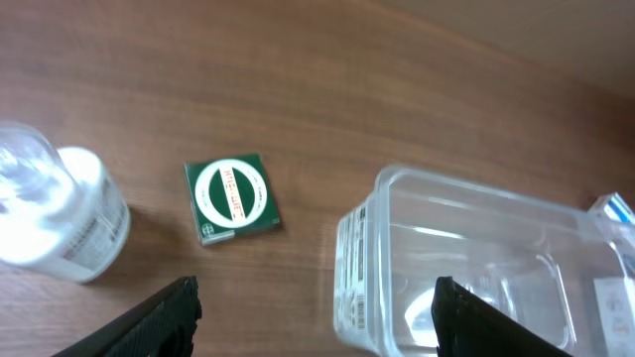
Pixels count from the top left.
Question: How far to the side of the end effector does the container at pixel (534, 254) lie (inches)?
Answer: 10.3 in to the right

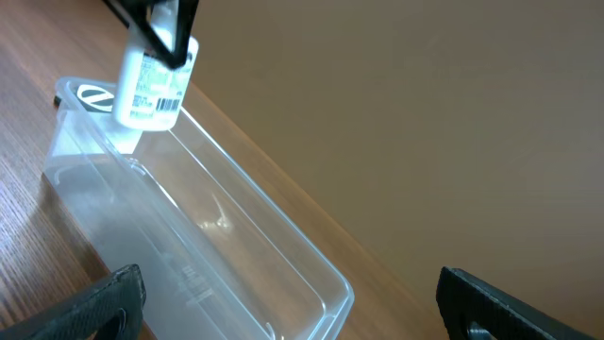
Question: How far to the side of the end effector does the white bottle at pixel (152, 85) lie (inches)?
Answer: 5.3 in to the left

